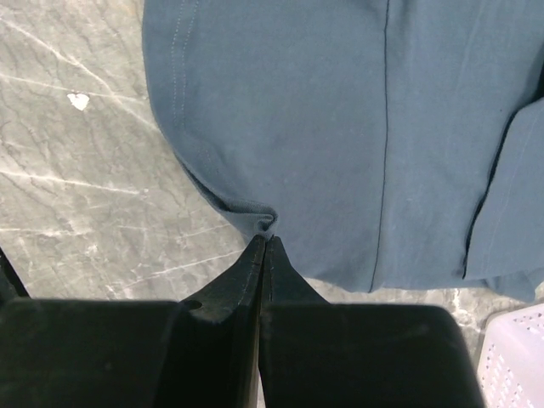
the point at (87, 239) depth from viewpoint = 0.21m
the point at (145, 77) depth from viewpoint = 0.17m
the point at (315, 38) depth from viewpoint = 0.18m
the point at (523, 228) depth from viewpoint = 0.27m
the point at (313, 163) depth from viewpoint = 0.21m
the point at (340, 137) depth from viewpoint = 0.21m
